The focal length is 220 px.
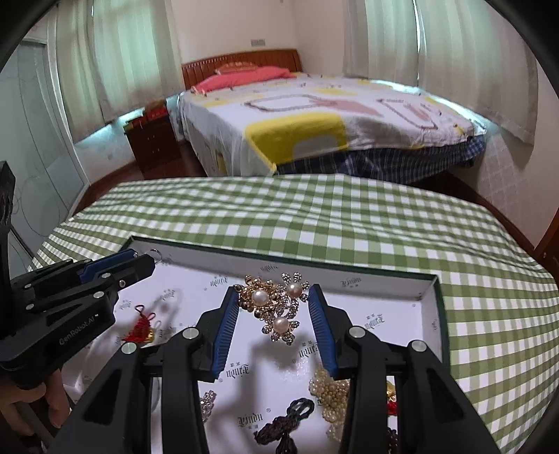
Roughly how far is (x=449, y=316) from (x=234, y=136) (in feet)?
1.449

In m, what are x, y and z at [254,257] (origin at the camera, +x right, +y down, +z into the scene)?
(-0.015, 0.015, 0.185)

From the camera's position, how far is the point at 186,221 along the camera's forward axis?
27.8cm

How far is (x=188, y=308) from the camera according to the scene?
0.186m

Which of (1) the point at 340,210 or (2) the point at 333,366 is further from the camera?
(1) the point at 340,210

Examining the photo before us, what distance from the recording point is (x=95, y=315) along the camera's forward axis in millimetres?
72

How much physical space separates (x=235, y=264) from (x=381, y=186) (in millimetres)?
272

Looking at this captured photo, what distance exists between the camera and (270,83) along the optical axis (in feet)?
4.070

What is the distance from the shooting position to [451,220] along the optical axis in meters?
0.254

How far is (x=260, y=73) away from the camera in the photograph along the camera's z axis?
59.86 inches

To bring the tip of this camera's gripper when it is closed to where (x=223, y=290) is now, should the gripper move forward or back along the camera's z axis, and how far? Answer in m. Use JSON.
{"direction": "forward", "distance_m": 0.069}

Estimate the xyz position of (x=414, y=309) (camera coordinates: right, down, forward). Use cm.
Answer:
(12.9, 6.3, 15.5)

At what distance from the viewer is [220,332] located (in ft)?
0.258

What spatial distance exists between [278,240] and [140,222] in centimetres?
23.5

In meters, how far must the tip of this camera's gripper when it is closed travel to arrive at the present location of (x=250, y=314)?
0.060

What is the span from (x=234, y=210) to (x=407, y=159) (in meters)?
0.576

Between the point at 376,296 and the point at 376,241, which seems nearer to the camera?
the point at 376,296

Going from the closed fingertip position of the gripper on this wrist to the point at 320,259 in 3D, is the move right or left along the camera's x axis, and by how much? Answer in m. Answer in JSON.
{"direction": "right", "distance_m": 0.046}

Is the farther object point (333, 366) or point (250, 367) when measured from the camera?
point (250, 367)

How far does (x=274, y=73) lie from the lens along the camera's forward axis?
1.543 meters

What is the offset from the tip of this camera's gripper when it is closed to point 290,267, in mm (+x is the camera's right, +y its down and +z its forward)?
(14, -14, 49)

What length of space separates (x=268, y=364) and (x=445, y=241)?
0.262 meters

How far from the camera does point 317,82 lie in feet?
3.408

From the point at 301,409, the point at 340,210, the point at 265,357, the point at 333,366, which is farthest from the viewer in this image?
the point at 340,210

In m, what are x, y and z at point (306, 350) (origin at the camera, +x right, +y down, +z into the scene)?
(0.027, 0.086, 0.150)

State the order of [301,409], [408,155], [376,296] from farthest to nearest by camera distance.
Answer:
[408,155] > [376,296] > [301,409]

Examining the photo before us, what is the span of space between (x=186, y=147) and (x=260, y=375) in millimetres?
2308
